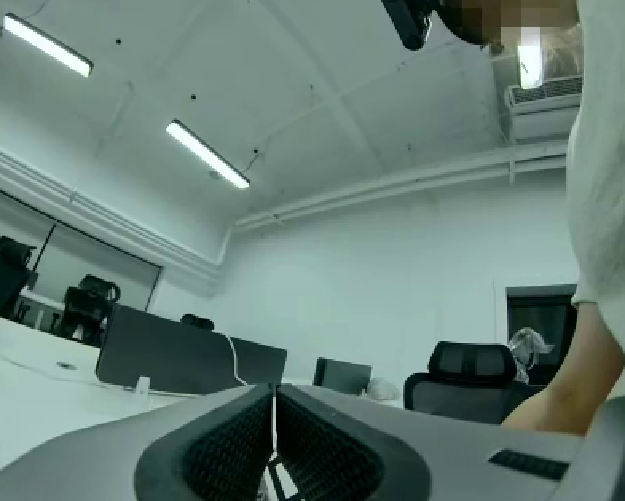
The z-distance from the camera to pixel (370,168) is 116.9 in.
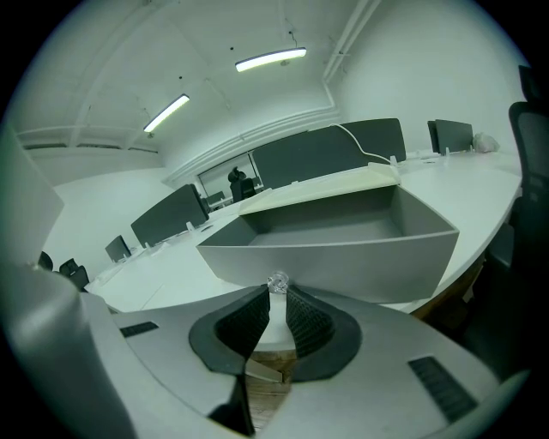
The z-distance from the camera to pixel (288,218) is 8.8 in.
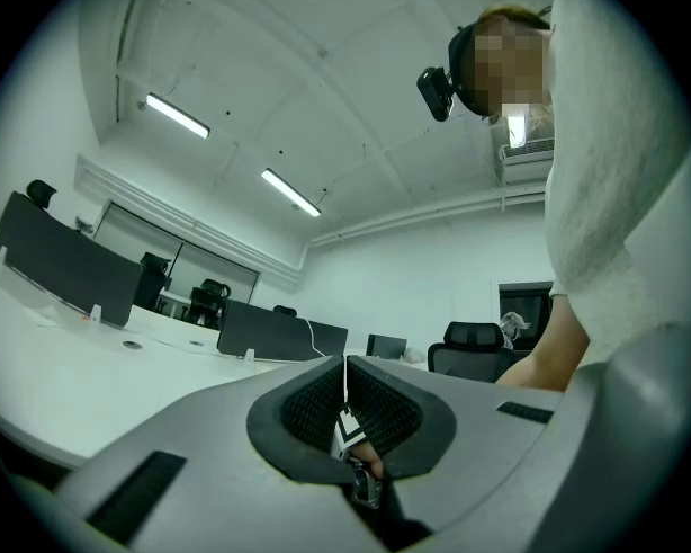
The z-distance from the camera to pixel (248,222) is 122.0 in.
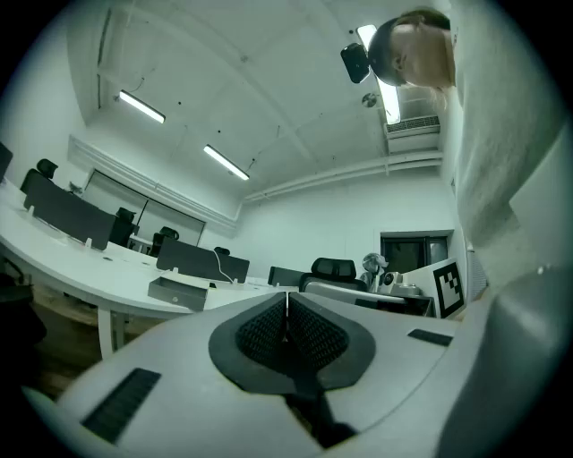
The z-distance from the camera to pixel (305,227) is 109.1 in.
